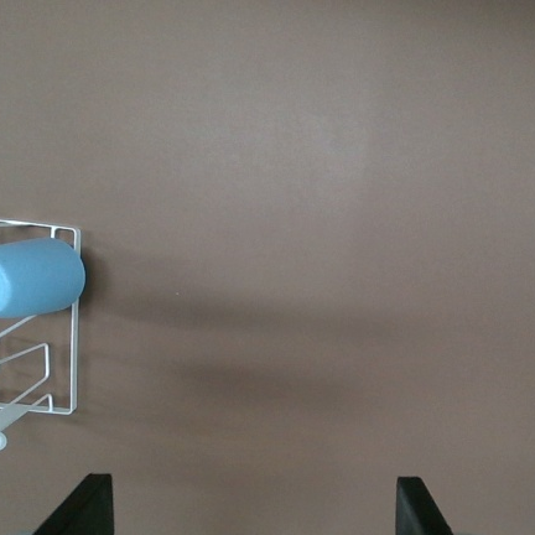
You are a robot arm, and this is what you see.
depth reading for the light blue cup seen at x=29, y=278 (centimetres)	44.6
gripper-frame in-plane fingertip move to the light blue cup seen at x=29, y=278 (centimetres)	left: 23.2 and up: 6.0
